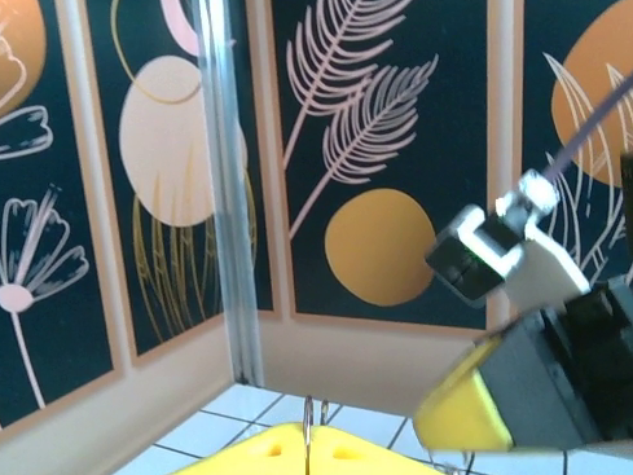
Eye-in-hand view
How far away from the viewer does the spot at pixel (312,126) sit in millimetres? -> 792
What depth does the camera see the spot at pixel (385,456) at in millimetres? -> 77
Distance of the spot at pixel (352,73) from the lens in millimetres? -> 750
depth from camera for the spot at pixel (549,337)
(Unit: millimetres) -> 245
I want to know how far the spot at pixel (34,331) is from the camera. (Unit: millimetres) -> 556
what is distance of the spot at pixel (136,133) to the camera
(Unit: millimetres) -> 697
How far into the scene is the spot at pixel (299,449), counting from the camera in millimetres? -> 78
